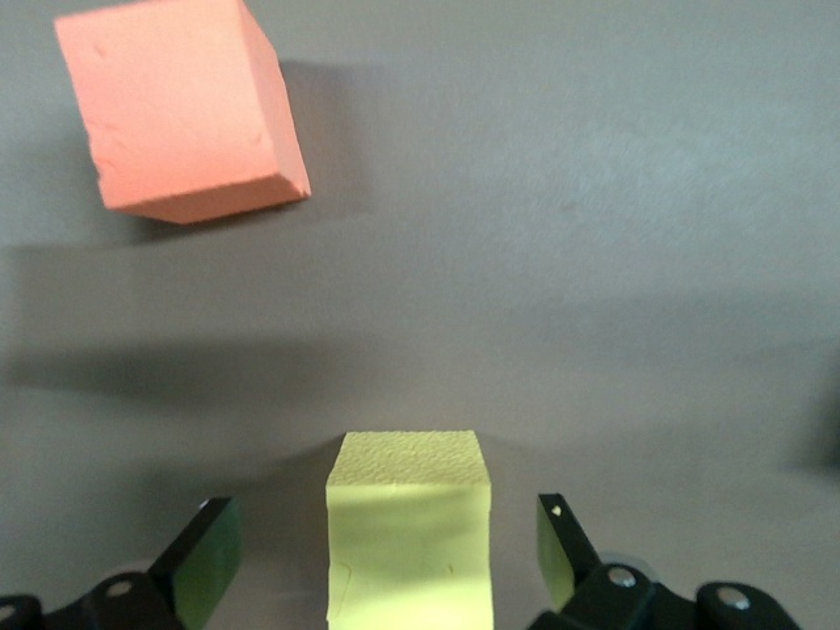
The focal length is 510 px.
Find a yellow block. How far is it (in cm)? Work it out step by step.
Location: (407, 540)
Edges: (329, 531), (489, 529)
Apparent span = √((489 − 329)² + (531 − 529)²) = 160 px
True span ≈ 5.6 cm
Depth = focal length × true span / apparent span = 510 × 5.6 / 160 = 17.9 cm
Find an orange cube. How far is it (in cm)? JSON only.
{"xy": [179, 106], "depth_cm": 16.3}
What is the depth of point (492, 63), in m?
0.219
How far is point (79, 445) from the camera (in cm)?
23.3
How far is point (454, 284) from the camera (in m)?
0.228
